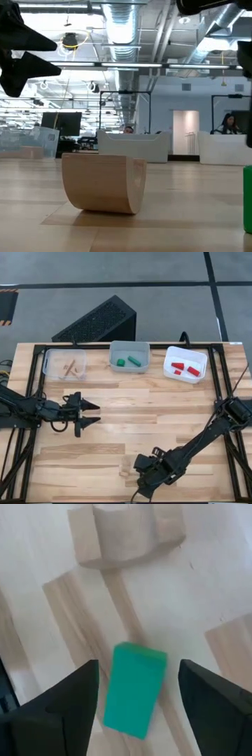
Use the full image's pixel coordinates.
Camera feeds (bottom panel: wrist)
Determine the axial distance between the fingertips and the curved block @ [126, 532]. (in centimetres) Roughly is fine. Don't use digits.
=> Three centimetres.
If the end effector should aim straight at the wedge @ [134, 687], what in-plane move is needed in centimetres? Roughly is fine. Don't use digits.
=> Zero centimetres to the left, two centimetres down.
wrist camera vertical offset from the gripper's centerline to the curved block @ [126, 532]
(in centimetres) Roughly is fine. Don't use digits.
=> Six centimetres up.
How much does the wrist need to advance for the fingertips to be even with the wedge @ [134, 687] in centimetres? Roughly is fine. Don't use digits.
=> One centimetre.
